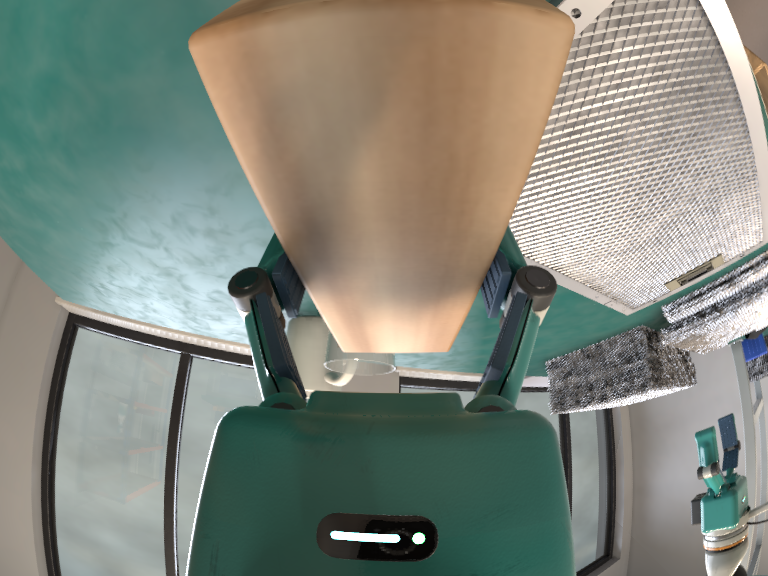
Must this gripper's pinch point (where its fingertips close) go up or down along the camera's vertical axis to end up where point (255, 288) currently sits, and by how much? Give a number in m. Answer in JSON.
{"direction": "down", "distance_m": 0.021}

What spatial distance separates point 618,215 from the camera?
190 mm

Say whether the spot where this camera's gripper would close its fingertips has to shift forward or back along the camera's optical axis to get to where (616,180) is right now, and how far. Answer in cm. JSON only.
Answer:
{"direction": "forward", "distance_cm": 2.6}

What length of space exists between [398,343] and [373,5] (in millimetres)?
165

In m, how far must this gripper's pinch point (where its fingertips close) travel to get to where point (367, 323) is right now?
0.045

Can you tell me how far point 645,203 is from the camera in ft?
0.571

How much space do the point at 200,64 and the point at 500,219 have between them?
0.081 meters

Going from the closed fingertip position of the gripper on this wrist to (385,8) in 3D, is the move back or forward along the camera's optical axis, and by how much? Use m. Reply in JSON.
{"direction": "back", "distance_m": 0.098}

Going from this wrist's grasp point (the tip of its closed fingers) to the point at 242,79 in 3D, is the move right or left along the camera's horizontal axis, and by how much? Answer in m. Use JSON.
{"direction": "left", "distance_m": 0.030}

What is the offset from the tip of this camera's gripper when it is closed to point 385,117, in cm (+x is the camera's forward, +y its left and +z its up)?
(-7.8, 0.3, 1.2)

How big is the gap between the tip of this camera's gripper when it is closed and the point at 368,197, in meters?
0.058

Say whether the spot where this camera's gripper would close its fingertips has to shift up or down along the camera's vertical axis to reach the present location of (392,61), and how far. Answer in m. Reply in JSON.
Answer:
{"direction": "up", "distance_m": 0.017}

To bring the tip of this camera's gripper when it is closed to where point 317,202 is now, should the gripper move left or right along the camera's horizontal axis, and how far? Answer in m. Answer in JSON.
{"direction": "left", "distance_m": 0.021}

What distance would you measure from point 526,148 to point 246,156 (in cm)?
6.2

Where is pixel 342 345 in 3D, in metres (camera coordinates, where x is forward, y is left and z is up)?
(0.189, 0.025, -0.034)

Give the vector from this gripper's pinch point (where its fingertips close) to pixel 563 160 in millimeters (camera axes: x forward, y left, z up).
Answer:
(21, -100, 53)

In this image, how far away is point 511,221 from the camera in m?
0.209

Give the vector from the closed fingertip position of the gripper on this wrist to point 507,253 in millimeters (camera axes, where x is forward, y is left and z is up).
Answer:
(-29, -39, -9)

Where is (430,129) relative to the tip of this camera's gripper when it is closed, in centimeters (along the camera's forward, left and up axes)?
(-7.6, -0.6, 1.1)

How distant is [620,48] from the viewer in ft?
0.287
